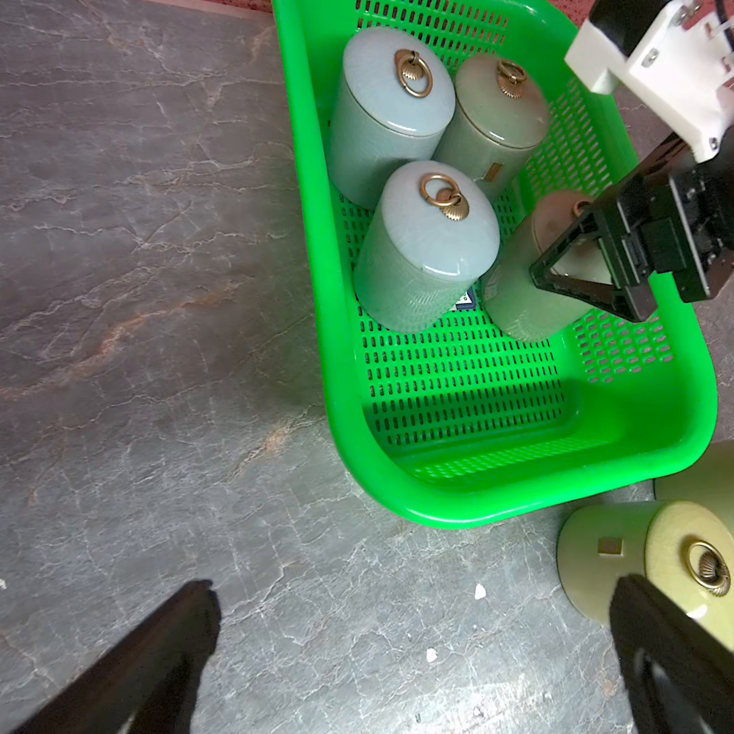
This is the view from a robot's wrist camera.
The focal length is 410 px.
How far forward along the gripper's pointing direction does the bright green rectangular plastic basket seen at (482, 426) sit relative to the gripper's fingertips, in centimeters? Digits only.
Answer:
20.1
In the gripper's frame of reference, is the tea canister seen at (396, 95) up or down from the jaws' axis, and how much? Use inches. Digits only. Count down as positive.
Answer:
-4.4
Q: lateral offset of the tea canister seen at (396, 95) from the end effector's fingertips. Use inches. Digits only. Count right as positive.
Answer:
-0.4
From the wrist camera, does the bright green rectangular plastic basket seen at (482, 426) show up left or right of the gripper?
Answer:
right
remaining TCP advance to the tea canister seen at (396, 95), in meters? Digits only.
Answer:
0.244
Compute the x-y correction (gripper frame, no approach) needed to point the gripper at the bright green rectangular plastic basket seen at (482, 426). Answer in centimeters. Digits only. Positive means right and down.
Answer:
(5.3, 9.6)
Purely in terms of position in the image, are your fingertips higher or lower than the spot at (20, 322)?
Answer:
lower
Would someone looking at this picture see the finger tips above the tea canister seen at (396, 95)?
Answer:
no
